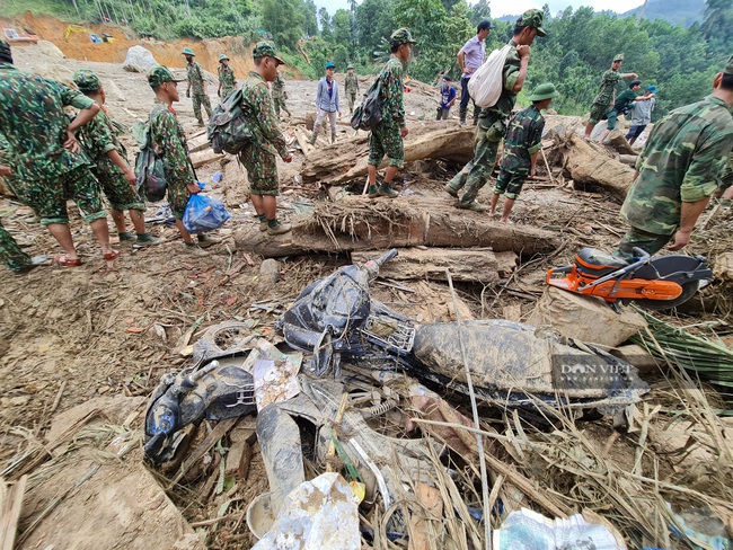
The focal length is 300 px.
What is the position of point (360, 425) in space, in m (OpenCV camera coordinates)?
(-0.04, 0.87, 1.75)

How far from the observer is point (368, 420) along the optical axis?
190cm

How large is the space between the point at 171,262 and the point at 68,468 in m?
2.61

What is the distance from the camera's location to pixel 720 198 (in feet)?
13.5

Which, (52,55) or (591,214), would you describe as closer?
(591,214)

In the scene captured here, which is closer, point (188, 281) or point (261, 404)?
point (261, 404)

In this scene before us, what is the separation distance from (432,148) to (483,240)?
8.63ft

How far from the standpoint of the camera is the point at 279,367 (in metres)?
2.07

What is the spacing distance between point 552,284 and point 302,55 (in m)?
43.8

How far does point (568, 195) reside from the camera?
6.12 meters

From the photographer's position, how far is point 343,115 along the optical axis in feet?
41.9

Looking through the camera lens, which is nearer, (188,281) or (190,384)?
(190,384)

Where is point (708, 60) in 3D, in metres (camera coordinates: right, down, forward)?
(60.67, -38.08, 53.94)

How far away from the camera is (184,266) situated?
3.86 metres

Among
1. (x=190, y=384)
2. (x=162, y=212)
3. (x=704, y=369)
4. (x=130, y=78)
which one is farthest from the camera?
(x=130, y=78)

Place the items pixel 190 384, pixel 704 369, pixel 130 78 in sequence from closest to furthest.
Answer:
pixel 190 384
pixel 704 369
pixel 130 78

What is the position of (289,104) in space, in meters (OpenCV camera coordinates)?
(-3.62, -8.00, 14.25)

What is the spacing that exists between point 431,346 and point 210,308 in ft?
8.36

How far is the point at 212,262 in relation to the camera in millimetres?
3990

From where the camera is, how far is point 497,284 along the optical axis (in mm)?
3740

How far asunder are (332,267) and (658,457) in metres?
3.21

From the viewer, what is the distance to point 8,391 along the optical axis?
7.87 ft

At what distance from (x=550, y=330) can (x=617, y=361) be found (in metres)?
0.41
